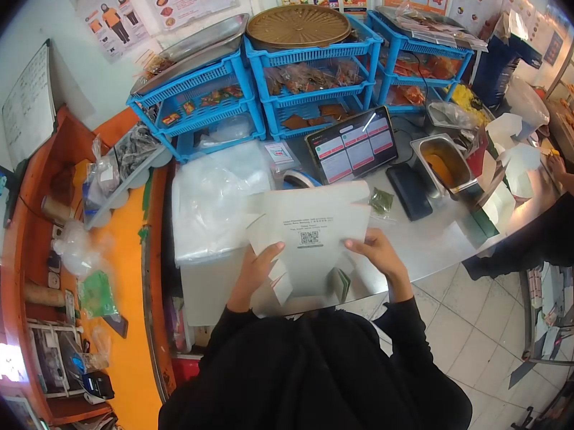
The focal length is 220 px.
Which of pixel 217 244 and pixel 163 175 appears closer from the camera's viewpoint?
pixel 217 244

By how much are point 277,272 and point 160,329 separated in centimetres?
50.6

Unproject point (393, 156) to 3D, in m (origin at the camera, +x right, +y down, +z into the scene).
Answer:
(0.306, -0.169, 0.568)

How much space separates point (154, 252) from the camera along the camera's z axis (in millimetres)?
635

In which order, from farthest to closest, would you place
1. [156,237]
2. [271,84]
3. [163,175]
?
[163,175] > [156,237] > [271,84]

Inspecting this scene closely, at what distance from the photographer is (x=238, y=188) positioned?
539mm

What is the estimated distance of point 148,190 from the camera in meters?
0.667

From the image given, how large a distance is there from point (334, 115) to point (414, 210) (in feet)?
1.251

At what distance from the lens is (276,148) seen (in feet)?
2.013

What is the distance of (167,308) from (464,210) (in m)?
1.270

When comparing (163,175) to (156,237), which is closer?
(156,237)

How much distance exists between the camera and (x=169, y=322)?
87.4cm

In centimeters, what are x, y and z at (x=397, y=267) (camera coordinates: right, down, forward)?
(17.9, 8.5, 31.9)

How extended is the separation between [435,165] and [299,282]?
1.666 ft

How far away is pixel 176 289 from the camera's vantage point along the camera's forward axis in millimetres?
963

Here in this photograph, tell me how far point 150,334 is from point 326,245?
594mm

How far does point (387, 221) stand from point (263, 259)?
0.372 metres

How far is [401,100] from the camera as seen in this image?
0.620 metres

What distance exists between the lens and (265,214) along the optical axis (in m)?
0.293

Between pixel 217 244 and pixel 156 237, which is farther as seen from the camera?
pixel 156 237

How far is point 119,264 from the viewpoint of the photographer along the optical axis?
572mm

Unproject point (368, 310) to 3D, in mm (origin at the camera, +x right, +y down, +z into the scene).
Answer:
(489, 575, 1175)

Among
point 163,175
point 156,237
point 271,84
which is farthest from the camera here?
point 163,175
